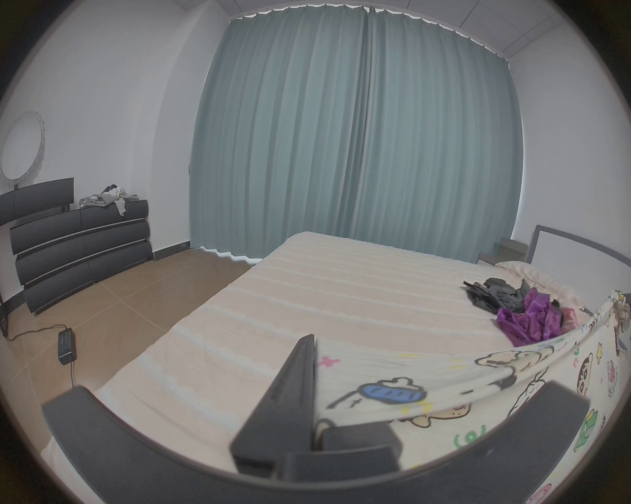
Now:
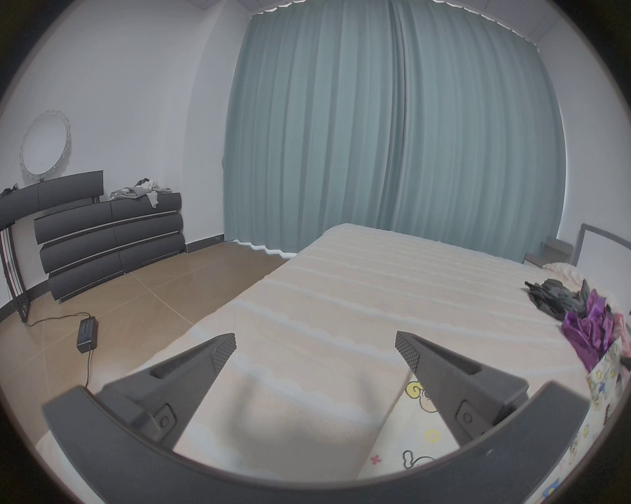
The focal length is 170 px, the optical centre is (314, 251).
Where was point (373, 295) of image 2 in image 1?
[314, 297]
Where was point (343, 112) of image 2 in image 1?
[307, 124]
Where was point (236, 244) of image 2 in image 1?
[202, 251]
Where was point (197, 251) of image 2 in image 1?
[163, 258]
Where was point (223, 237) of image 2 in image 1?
[189, 244]
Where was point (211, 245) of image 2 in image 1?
[177, 252]
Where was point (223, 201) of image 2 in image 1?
[189, 207]
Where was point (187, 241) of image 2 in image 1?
[154, 249]
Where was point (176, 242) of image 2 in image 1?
[144, 250]
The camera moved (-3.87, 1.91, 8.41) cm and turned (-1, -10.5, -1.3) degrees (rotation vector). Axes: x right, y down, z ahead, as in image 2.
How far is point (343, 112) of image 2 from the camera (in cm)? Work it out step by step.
Same point in image 1: (307, 124)
Lens distortion: too large to triangulate
Depth ≈ 103.7 cm
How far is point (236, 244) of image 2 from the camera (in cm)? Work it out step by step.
Same point in image 1: (202, 251)
Lens distortion: too large to triangulate
Depth ≈ 175.7 cm
